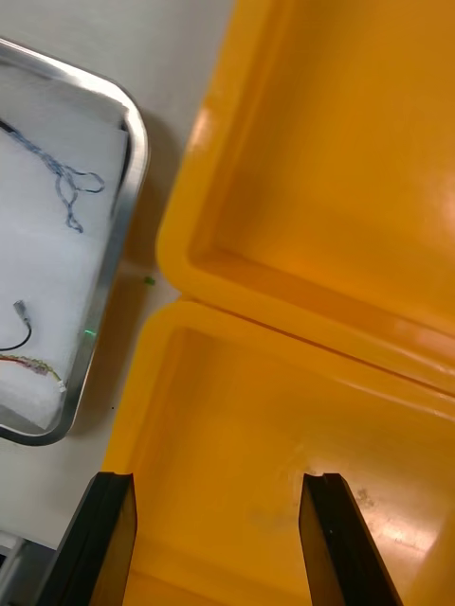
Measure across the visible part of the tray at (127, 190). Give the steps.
True span ≈ 22.9 cm
Opposite edges: (74, 66), (74, 420)
Span in pixels = 420 − 66 = 354 px
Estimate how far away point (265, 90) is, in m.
0.226
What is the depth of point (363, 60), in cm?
21.8
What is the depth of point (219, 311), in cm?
20.0
